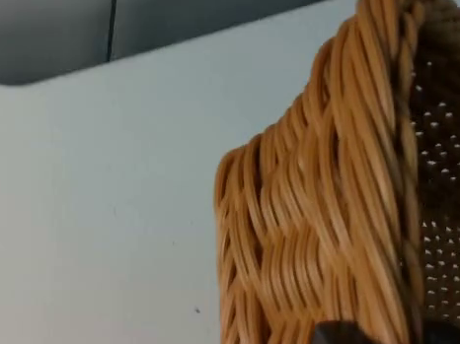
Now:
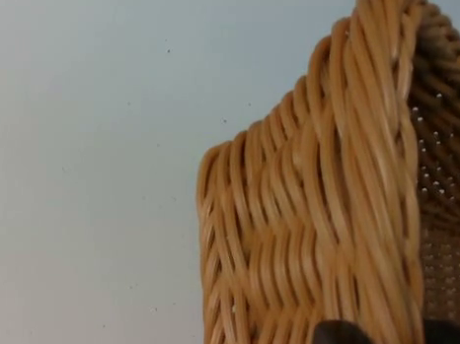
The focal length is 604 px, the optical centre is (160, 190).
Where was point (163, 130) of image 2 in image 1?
[128, 258]
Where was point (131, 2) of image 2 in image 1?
[79, 171]
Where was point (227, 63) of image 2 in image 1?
[167, 182]
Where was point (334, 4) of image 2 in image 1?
[250, 88]
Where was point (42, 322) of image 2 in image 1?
out of view
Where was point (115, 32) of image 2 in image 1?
[72, 199]
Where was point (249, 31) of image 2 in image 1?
[179, 147]
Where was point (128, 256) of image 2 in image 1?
out of view
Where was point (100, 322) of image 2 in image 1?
out of view
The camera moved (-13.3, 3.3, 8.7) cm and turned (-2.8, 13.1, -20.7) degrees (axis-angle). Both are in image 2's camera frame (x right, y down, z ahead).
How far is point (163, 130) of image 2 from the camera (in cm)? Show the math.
Match in image 1: (128, 258)
Lens distortion: small
Without the rotation = (128, 258) rotated by (2.8, -13.1, 20.7) degrees = (-29, 189)
Disparity in x = -29 - 163 = -192 px
Pixels from centre = -29 - 160 = -189 px
Depth = (focal length × move right - pixels from centre × move ahead) / disparity = (604 × (-13.3) - (-189) × 8.7) / (-192) = (-8033.2 - (-1644.3)) / (-192) = -6388.9 / (-192) = 33.3 cm
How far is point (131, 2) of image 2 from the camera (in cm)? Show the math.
Match in image 1: (79, 171)
Lens distortion: small
Without the rotation = (79, 171) rotated by (2.8, -13.1, 20.7) degrees = (-48, 85)
Disparity in x = -48 - 131 = -179 px
Pixels from centre = -48 - 160 = -208 px
Depth = (focal length × move right - pixels from centre × move ahead) / disparity = (604 × (-13.3) - (-208) × 8.7) / (-179) = (-8033.2 - (-1809.6)) / (-179) = -6223.6 / (-179) = 34.8 cm
